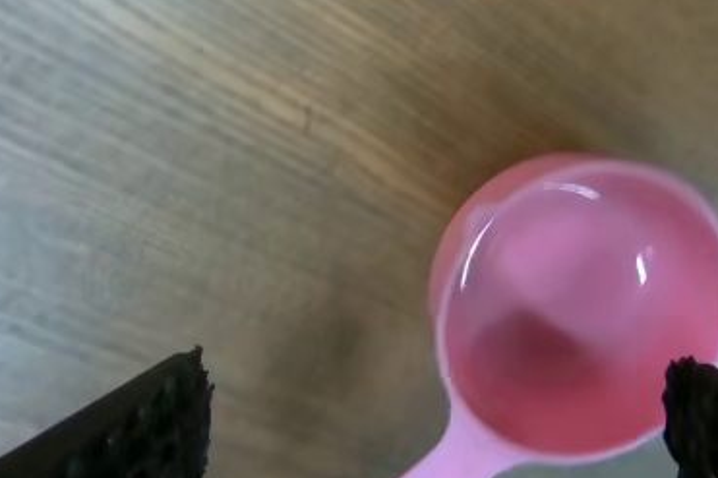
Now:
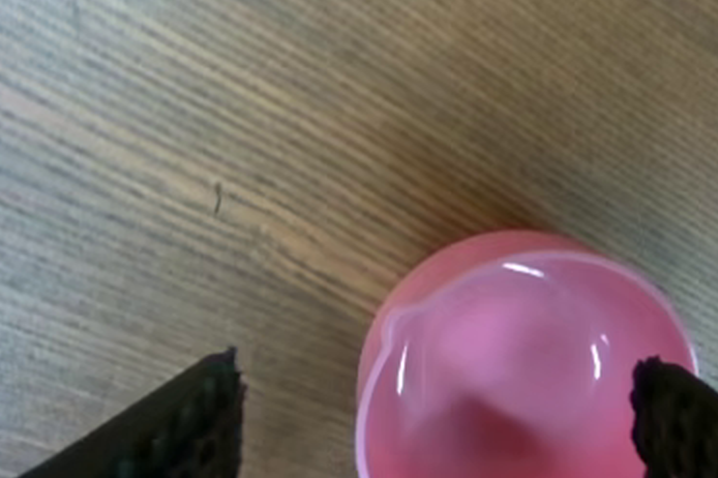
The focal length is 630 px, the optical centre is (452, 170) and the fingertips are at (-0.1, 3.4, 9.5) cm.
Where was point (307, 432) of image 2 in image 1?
[380, 336]
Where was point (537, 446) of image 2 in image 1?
[584, 357]
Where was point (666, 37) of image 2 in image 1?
out of view
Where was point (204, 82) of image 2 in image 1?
[299, 12]
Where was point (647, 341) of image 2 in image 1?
[694, 258]
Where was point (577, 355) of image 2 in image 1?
[624, 269]
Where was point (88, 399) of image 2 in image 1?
[189, 296]
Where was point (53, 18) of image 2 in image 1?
out of view
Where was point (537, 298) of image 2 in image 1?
[590, 218]
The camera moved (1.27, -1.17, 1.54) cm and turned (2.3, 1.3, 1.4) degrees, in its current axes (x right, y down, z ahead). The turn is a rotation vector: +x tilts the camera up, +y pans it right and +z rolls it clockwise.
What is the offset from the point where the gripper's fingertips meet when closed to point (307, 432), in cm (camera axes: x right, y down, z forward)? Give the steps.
In image 1: (380, 336)
Lens distortion: small
Corrected for the turn = (380, 336) rotated by (-2.3, -1.3, -1.4) degrees = (369, 366)
Disparity in y = 366 - 432 = -66 px
Pixels from centre = 366 - 170 = 196 px
Depth = (focal length * move down - pixels from centre * move ahead) / disparity = (630 * (-1.17) - 196 * 1.54) / (-66) = (-737.1 - 301.84) / (-66) = -1038.94 / (-66) = 15.7 cm
Right of the camera = (x - centre x) * depth / focal length = (307 - 452) * 15.7 / 630 = -3.6 cm
Down from the camera = (y - centre y) * depth / focal length = (432 - 170) * 15.7 / 630 = 6.5 cm
Offset = (right, down, depth) - fingertips = (-3.6, 6.5, 15.7) - (-0.1, 3.4, 9.5) = (-3.5, 3.1, 6.2) cm
Between the fingers? no
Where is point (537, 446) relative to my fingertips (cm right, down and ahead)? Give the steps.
In image 1: (584, 357)
Lens distortion: small
Corrected for the turn = (584, 357) rotated by (-2.3, -1.3, -1.4) degrees = (576, 381)
Disparity in y = 381 - 446 = -65 px
Pixels from centre = 381 - 170 = 211 px
Depth = (focal length * move down - pixels from centre * move ahead) / disparity = (630 * (-1.17) - 211 * 1.54) / (-65) = (-737.1 - 324.94) / (-65) = -1062.04 / (-65) = 16.3 cm
Right of the camera = (x - centre x) * depth / focal length = (537 - 452) * 16.3 / 630 = 2.2 cm
Down from the camera = (y - centre y) * depth / focal length = (446 - 170) * 16.3 / 630 = 7.1 cm
Offset = (right, down, depth) - fingertips = (2.2, 7.1, 16.3) - (-0.1, 3.4, 9.5) = (2.3, 3.7, 6.8) cm
Between the fingers? no
